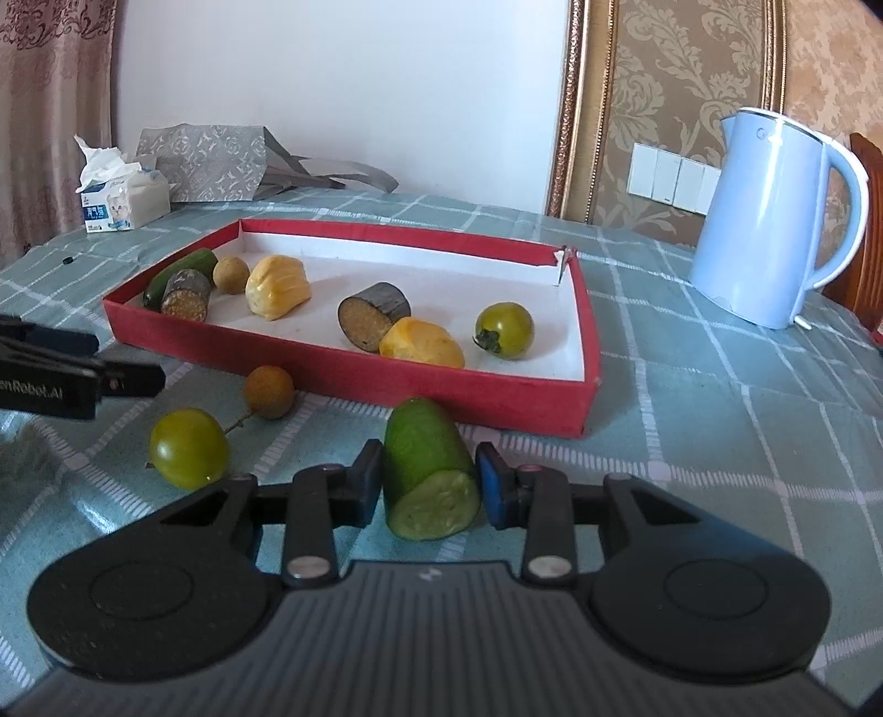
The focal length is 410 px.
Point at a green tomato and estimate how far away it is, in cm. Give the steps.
Pixel: (504, 327)
Edges: (479, 317), (532, 341)
Apparent span = √((532 - 479)² + (341 - 317)²) = 58 px
True span ≈ 3.4 cm
Depth = focal length · true span / apparent span = 410 · 3.4 / 58 = 24.0 cm
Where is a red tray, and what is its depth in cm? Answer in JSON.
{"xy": [448, 274], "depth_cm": 34.5}
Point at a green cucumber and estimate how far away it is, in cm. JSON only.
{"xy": [194, 260], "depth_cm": 28.4}
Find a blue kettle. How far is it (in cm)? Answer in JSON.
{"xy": [761, 230], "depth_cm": 31.8}
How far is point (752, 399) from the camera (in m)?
0.230
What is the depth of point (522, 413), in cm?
18.9
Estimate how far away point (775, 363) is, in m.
0.276
